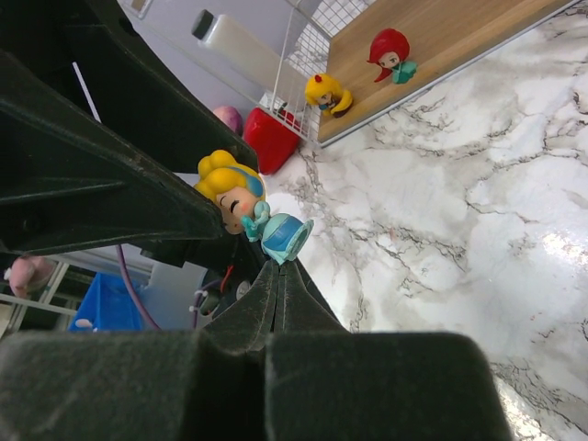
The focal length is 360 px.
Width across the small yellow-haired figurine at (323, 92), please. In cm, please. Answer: 3.4 cm
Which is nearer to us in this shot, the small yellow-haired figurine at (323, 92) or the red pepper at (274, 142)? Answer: The small yellow-haired figurine
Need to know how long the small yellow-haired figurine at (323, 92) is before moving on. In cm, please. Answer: 5.6 cm
